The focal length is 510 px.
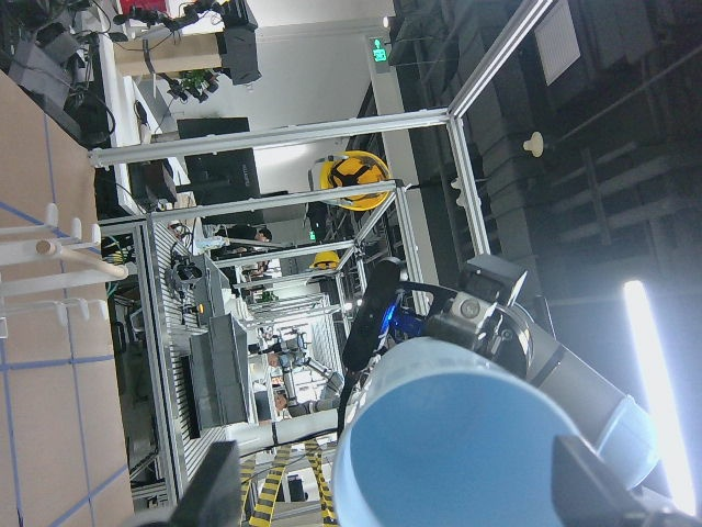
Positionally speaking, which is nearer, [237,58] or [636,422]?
[636,422]

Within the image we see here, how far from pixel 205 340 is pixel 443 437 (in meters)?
1.759

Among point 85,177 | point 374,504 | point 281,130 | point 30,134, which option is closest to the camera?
point 374,504

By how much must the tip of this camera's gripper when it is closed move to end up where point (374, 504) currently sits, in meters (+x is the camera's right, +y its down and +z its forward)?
(-0.004, 0.042, 0.051)

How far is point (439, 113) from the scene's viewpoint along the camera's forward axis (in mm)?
1298

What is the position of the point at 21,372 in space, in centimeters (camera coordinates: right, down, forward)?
(-48.2, 15.5, 73.4)

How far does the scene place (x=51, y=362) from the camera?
83.4 centimetres

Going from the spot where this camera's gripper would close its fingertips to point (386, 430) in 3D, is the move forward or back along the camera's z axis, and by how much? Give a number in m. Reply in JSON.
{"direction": "forward", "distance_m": 0.065}

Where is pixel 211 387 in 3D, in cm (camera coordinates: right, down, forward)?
(-51.6, 43.9, 183.8)

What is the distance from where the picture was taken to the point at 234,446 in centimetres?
14.1

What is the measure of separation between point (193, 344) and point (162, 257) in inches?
13.25

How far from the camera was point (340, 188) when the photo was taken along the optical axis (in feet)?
6.038

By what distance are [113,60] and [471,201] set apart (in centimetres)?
144.0

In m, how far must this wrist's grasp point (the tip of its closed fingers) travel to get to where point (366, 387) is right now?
0.083

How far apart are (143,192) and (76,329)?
1002mm

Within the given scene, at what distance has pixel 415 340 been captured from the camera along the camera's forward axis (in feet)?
0.863

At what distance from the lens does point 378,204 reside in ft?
6.674

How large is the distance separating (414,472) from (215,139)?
1135mm

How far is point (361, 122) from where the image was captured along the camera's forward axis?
4.174 feet

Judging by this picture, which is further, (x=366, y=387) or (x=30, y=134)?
(x=30, y=134)

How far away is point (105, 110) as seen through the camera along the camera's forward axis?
1.243 meters

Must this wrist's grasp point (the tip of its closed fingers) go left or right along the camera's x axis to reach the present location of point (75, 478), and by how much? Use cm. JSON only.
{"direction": "left", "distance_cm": 47.9}

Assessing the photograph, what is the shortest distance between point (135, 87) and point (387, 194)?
1.183m

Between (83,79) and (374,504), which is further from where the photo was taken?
(83,79)

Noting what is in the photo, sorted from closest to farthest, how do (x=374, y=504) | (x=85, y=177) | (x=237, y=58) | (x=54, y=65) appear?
(x=374, y=504)
(x=54, y=65)
(x=85, y=177)
(x=237, y=58)

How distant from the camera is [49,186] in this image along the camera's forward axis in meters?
0.942

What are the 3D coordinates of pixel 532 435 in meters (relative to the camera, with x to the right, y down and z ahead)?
(0.077, 0.073, 0.219)
